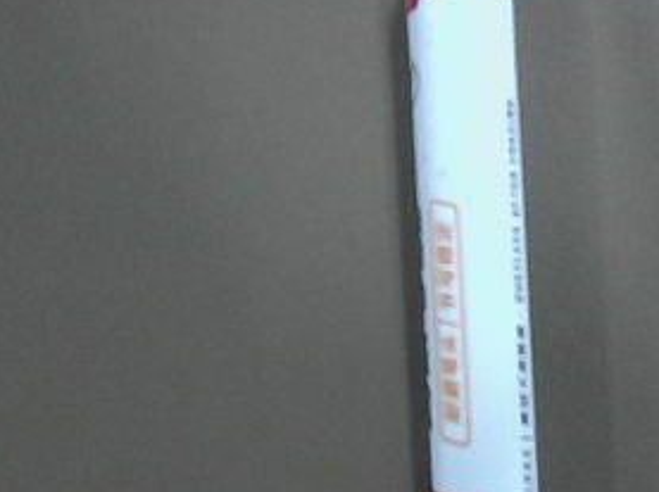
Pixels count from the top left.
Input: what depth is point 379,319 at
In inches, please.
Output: 7in.
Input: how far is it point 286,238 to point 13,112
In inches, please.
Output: 2in.
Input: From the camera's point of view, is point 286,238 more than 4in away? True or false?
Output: True.
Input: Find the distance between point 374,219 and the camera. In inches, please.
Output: 7in.
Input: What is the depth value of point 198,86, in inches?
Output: 7in.
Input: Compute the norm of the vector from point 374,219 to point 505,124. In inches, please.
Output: 1in.
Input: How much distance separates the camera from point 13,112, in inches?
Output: 7in.
